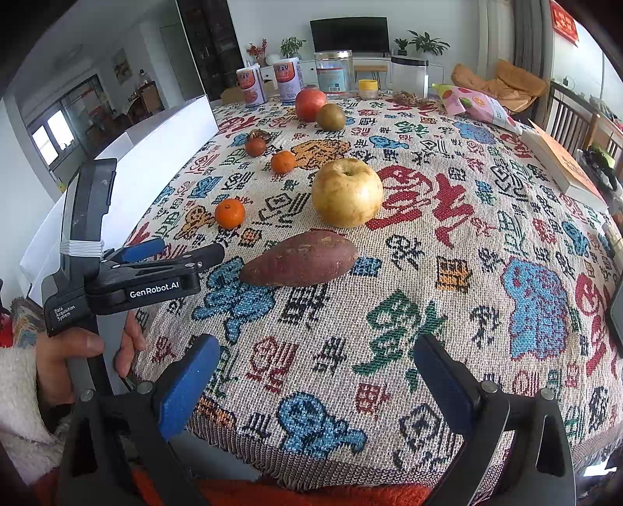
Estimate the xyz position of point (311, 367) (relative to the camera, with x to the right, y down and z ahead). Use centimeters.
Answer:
(-0.2, 6.7, 15.3)

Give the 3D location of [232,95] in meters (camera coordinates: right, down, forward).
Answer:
(-1.041, -2.179, 2.320)

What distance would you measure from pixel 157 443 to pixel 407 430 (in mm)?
138

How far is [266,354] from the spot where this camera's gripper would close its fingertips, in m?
0.056

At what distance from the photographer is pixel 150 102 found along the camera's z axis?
2.621 m

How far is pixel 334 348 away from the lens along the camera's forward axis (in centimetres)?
15.8

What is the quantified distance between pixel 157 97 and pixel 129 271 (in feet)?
15.532

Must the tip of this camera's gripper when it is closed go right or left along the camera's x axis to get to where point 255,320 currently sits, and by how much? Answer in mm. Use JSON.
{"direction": "left", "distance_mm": 47}

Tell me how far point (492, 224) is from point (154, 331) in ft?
1.159

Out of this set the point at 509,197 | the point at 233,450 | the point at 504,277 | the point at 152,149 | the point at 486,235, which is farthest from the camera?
the point at 152,149

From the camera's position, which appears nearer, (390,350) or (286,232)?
(390,350)

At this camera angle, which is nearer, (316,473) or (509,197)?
(316,473)

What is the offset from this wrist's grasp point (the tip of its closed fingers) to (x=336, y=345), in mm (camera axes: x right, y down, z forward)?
(14, 17, 31)

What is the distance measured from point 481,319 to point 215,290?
0.731ft

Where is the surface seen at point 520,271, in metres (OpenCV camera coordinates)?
(0.192, 0.004, 0.163)

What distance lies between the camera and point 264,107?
0.501m

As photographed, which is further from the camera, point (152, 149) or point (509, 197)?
point (152, 149)

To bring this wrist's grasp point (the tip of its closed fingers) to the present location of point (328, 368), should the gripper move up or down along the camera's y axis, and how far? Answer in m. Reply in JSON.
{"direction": "down", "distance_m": 0.031}

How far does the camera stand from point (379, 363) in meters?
0.147

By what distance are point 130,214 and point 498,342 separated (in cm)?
46.2

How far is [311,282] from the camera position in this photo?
17.6cm

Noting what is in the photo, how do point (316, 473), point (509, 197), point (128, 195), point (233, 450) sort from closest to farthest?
point (316, 473) < point (233, 450) < point (509, 197) < point (128, 195)

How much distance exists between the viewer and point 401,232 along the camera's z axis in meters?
0.209

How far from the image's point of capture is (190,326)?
0.181 metres

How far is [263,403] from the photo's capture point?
5.58 inches

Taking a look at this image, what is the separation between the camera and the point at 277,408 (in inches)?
5.47

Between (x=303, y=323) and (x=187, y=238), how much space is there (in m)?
0.177
